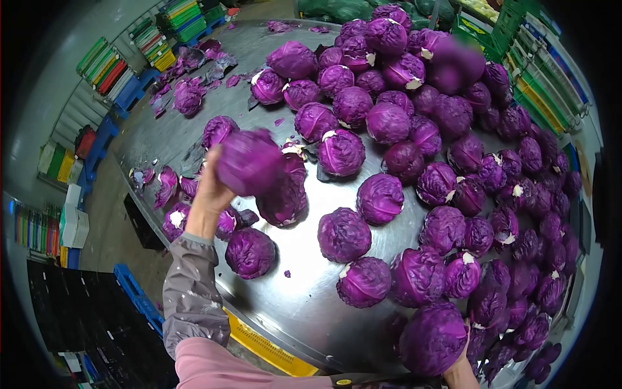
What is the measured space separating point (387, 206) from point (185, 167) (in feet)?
1.944

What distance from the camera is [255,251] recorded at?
1.200 ft

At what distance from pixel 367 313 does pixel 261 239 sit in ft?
0.953

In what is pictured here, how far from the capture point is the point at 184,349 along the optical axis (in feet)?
0.557

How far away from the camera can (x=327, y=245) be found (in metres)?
0.360

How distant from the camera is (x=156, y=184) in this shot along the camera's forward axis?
56.8cm

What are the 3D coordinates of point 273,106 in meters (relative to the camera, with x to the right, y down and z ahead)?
(-0.099, -0.290, 0.575)

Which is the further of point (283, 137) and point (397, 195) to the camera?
point (283, 137)

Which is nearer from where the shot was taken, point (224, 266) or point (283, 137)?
point (224, 266)

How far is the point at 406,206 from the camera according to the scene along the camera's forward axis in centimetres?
44.9

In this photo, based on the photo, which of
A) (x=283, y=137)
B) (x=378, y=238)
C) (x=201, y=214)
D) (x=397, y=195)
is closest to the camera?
(x=201, y=214)

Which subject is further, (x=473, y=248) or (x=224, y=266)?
(x=224, y=266)

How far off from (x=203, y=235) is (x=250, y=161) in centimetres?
15.3

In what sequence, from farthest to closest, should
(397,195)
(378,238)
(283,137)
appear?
(283,137), (378,238), (397,195)

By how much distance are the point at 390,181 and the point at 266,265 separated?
0.991 feet

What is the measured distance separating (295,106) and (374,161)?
257 millimetres

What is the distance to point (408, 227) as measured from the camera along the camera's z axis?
429 millimetres

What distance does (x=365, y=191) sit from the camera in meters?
0.393

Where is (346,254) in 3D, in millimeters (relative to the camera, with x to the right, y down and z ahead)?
(77, 102, 353)

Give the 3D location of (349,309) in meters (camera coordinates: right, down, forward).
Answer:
(0.101, 0.248, 0.391)

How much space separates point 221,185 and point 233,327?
37.26 inches

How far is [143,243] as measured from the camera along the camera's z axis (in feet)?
4.289

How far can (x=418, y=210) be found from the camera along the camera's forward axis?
0.440m
